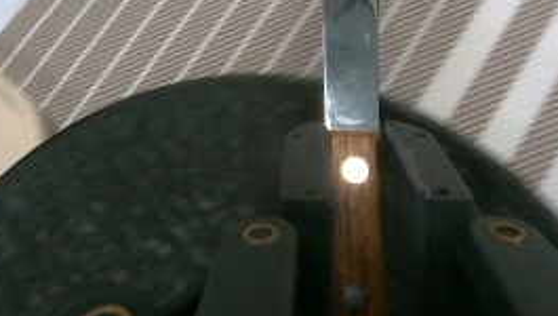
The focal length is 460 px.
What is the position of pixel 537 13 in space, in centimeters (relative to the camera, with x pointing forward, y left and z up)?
(14.6, -8.8, 4.9)

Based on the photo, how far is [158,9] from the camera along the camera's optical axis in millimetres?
173

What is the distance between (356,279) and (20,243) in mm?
103

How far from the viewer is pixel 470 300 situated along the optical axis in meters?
0.07

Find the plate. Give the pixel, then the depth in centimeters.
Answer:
(131, 199), 13.8 centimeters

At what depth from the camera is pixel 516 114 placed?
140 millimetres

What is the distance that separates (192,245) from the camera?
13.4 cm

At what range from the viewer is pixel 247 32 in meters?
0.16

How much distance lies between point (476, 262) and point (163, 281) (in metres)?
0.09

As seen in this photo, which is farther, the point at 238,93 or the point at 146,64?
the point at 146,64

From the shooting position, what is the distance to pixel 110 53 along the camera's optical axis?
0.17 meters

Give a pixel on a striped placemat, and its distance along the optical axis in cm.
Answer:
[552,41], 14.3 cm

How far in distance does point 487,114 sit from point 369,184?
0.230 feet

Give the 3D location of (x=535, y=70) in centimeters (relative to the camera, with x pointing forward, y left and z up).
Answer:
(14.2, -8.4, 2.8)

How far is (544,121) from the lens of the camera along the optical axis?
138mm

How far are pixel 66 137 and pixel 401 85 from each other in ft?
0.35

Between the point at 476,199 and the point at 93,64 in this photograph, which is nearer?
the point at 476,199

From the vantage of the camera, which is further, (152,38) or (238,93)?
(152,38)

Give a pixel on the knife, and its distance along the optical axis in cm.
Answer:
[354, 230], 9.1 cm

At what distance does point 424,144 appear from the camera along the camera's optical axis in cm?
9.0
